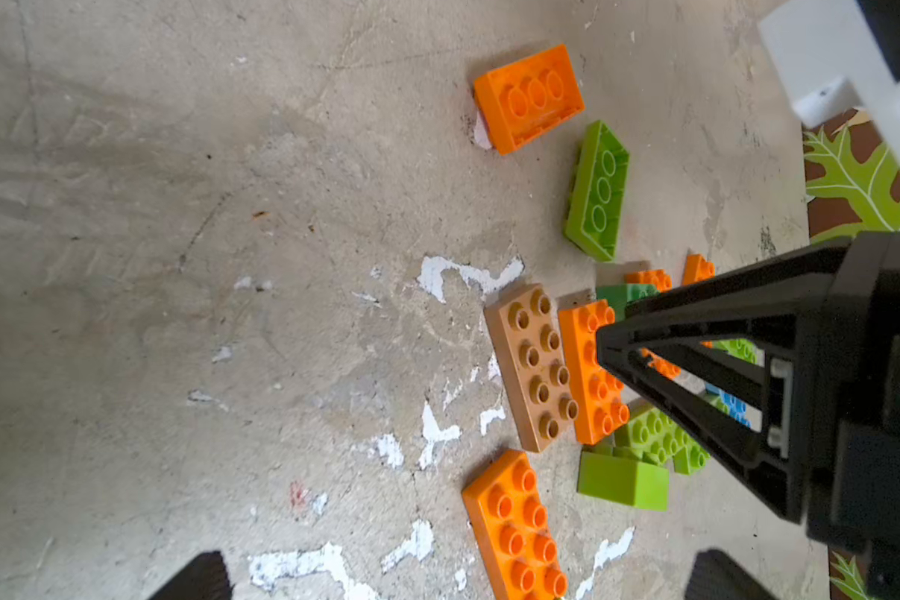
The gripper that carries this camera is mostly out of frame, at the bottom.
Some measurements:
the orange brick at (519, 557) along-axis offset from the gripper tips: 8 centimeters
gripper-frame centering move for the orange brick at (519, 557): 2 centimeters to the right / 10 centimeters down
